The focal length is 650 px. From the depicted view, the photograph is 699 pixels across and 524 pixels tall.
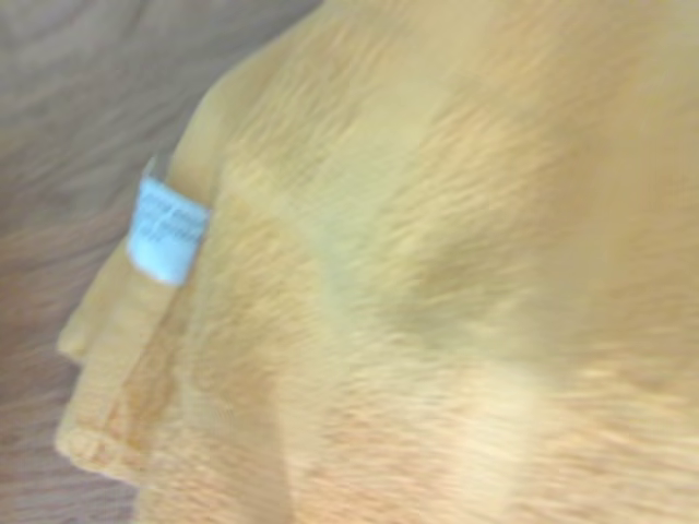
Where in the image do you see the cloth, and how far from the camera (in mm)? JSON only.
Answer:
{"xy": [437, 284], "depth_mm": 140}

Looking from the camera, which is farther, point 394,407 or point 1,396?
point 1,396

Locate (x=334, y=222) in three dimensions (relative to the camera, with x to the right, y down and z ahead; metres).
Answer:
(-0.005, -0.010, 0.145)

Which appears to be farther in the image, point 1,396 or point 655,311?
point 1,396

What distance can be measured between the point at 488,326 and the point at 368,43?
0.07 metres

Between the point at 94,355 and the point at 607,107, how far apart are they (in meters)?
0.15

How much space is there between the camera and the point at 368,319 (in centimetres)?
14.4

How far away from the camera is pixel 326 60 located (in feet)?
0.48

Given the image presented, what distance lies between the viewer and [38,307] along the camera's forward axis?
8.04 inches

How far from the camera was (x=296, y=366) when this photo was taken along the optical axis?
15.3cm

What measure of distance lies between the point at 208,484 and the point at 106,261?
0.268 feet

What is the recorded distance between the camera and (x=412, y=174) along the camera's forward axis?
14.1cm

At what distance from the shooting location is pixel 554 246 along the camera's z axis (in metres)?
0.14

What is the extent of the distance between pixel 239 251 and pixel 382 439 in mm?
55

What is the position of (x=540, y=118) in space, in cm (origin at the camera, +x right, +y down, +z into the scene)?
(3.9, -3.2, 14.1)

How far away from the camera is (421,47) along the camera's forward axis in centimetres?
14.2

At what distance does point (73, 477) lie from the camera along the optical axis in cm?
19.9
